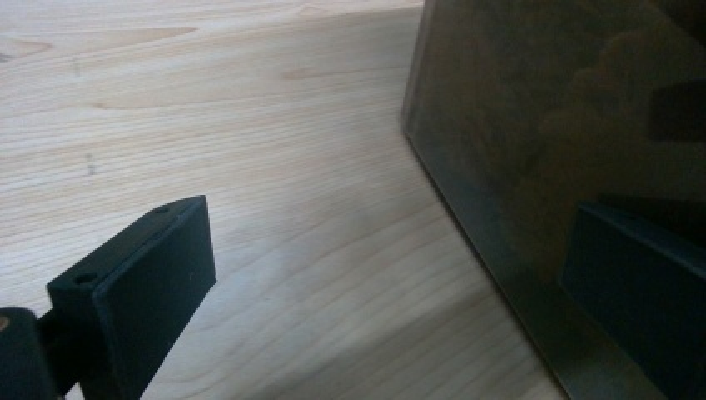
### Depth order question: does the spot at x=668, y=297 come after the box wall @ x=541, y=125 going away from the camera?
no

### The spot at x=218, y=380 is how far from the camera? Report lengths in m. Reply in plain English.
The estimated depth of the spot at x=218, y=380 from the camera is 0.118 m.

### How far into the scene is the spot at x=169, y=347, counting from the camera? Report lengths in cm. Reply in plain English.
From the lens, the spot at x=169, y=347 is about 7.5 cm away.

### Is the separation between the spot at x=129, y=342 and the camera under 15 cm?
yes

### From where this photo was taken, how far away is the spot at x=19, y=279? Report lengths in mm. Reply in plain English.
From where the picture was taken, the spot at x=19, y=279 is about 126 mm away.

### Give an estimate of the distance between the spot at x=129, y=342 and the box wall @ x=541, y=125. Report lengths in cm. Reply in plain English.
From the spot at x=129, y=342 to the box wall @ x=541, y=125 it is 10.4 cm.

